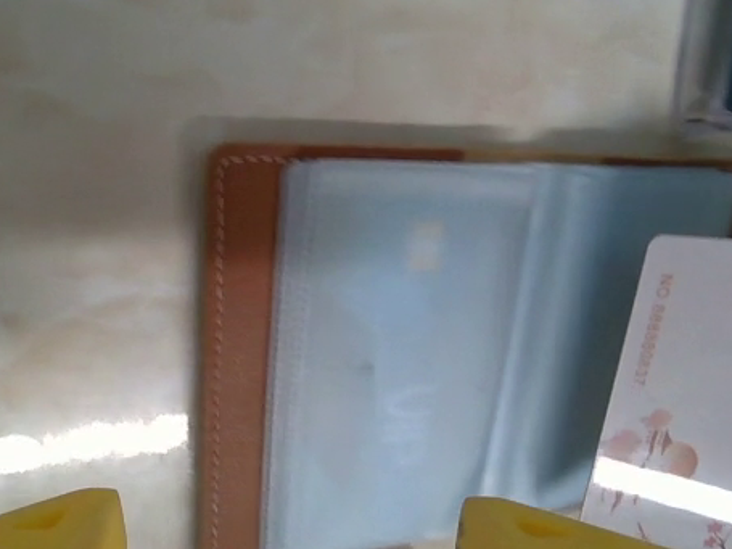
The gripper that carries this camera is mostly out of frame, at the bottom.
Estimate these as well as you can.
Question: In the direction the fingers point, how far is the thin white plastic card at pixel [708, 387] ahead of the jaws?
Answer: Still 5.4 centimetres.

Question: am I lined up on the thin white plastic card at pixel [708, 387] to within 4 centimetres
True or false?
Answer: false

